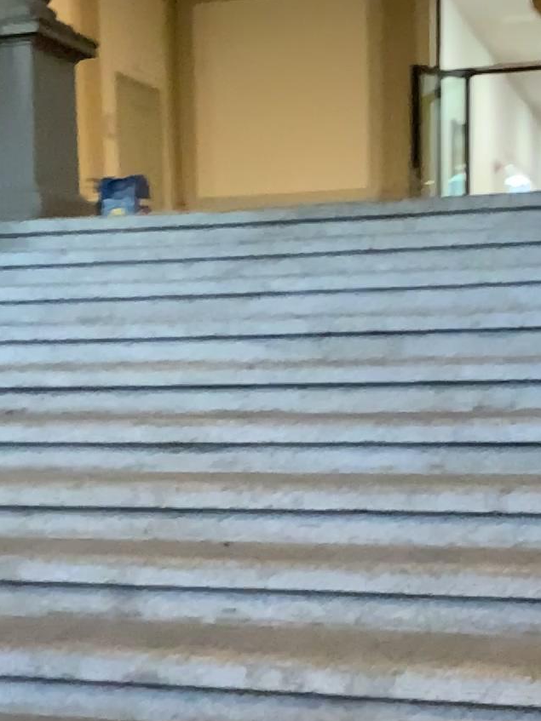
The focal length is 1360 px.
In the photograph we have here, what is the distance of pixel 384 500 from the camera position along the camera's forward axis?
11.6 feet

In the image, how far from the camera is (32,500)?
382 cm

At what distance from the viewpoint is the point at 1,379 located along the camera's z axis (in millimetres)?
4673

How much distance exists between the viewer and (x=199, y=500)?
145 inches

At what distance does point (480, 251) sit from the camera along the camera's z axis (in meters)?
4.98

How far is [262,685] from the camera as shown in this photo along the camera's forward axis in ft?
9.65

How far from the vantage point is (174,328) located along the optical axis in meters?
4.90

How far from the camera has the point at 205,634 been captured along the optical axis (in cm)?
316
